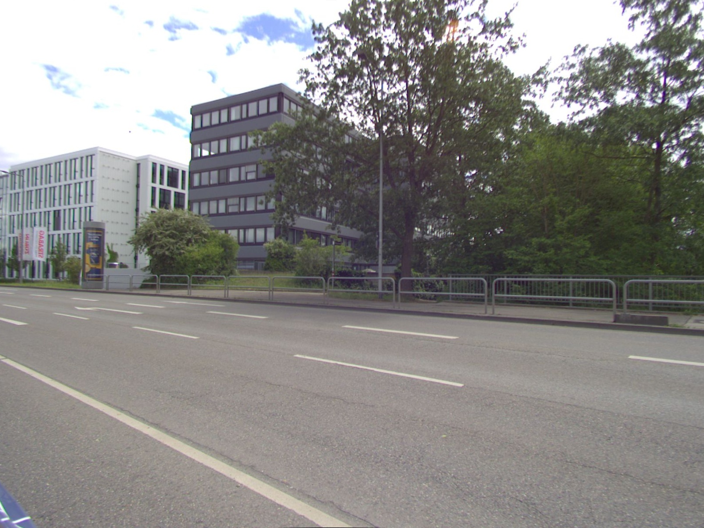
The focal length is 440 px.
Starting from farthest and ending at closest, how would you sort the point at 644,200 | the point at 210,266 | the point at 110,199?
the point at 110,199 → the point at 210,266 → the point at 644,200

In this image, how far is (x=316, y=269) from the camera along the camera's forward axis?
1215 inches

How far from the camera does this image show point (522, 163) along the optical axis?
23.3 metres

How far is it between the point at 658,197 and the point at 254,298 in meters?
18.1

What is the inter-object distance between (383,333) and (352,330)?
2.89ft

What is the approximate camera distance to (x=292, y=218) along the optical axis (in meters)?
21.5

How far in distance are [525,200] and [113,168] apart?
60150 millimetres

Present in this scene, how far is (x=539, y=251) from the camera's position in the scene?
1640 centimetres

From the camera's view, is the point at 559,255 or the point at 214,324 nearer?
the point at 214,324

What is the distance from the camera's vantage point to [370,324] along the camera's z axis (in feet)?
38.6

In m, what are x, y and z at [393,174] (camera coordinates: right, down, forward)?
(1.97, -4.14, 21.08)

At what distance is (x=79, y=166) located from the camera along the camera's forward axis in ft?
200

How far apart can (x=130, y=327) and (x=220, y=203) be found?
131 feet

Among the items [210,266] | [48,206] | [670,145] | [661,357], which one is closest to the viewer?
[661,357]

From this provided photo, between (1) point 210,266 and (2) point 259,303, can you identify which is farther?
(1) point 210,266

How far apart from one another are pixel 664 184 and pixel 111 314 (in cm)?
2128

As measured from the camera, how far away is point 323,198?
19766mm

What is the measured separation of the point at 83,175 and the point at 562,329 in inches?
2649

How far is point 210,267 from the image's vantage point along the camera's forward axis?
28400 mm

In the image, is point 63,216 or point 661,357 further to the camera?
point 63,216

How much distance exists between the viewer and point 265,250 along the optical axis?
148 ft

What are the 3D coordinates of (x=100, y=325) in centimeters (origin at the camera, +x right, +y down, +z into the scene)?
(-686, 162, 1167)

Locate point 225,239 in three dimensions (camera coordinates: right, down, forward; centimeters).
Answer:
(-886, -166, 3020)
